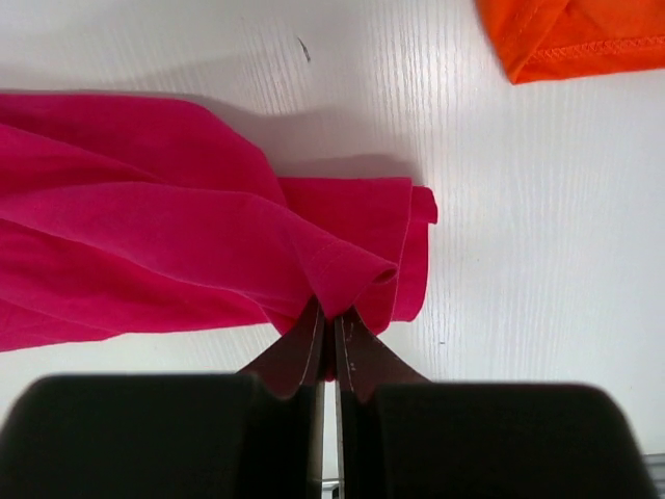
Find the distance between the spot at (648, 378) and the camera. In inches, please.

Approx. 14.0 inches.

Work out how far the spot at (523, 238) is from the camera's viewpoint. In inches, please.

Approx. 11.2 inches.

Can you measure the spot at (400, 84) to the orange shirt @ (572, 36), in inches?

Approx. 3.7 inches.

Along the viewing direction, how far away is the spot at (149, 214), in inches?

Approx. 7.8 inches.

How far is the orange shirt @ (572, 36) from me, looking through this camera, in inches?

Approx. 8.5 inches.

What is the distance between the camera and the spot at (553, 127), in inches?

Approx. 9.6 inches.

